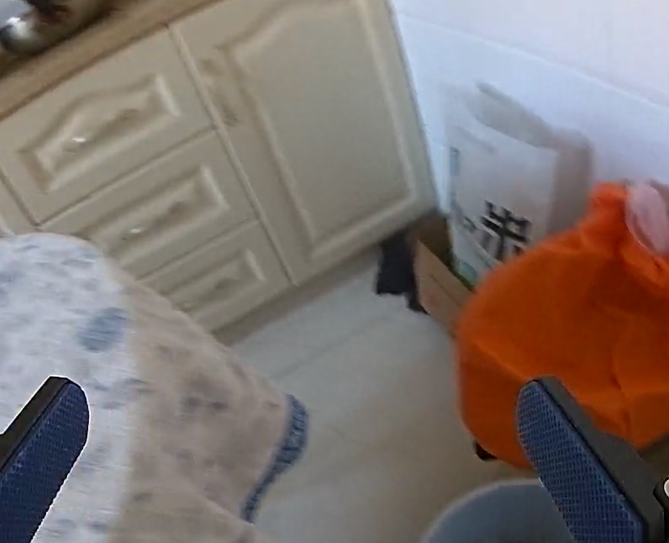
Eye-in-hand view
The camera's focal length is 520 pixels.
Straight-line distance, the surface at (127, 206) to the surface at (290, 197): 34 cm.
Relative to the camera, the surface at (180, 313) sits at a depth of 39 cm.
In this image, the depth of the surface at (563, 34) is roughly 58 cm.
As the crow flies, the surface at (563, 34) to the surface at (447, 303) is 57 cm.
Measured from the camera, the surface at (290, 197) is 109 cm away.
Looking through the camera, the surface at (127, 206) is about 94 cm away.
